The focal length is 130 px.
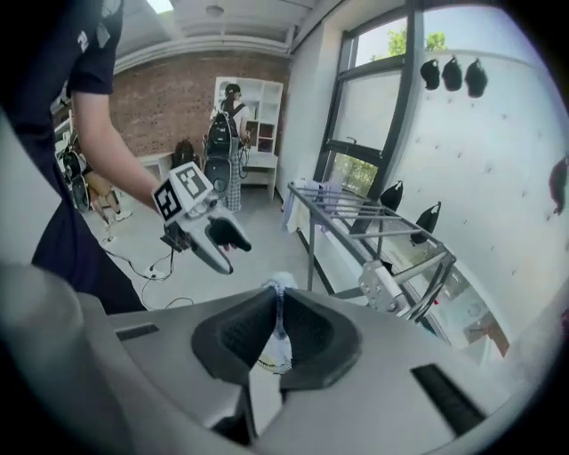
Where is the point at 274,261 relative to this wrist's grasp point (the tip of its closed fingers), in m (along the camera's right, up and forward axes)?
(-0.068, -0.312, 1.178)

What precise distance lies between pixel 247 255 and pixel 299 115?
181.5 cm

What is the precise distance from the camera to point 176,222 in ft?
0.604

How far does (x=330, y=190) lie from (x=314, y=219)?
425mm

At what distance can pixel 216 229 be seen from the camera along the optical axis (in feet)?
0.905

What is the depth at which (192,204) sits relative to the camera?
188 millimetres

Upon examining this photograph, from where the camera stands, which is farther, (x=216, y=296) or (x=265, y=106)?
(x=265, y=106)

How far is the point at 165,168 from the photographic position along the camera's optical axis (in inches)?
68.29

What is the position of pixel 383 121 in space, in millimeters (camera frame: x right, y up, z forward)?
(777, 789, 729)

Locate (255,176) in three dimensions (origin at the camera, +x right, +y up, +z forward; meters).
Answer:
(-0.523, 0.954, 2.563)

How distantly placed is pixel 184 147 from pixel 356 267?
2739 millimetres

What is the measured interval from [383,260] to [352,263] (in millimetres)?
257

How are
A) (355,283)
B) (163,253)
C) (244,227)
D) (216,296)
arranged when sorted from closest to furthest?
(355,283), (216,296), (163,253), (244,227)

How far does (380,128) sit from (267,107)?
5.853 feet

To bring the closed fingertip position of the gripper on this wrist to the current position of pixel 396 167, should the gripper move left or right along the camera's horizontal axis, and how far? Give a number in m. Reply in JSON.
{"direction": "right", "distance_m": 0.843}

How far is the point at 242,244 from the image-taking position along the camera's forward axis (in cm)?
29.2

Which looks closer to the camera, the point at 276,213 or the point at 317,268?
the point at 317,268

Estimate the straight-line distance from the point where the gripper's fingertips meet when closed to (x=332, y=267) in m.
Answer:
1.050

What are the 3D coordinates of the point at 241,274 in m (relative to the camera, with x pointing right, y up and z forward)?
(-0.354, -0.436, 1.111)

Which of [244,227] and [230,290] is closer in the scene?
[230,290]

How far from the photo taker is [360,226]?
104.7 cm

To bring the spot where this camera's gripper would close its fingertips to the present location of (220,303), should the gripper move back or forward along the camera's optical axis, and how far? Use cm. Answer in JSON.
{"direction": "back", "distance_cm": 3.3}

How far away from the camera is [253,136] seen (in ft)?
6.816

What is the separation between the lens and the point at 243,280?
1.067 m

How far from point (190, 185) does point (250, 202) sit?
204.3 centimetres

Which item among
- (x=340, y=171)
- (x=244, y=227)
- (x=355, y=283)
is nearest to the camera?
(x=355, y=283)

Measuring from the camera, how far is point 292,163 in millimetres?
1757
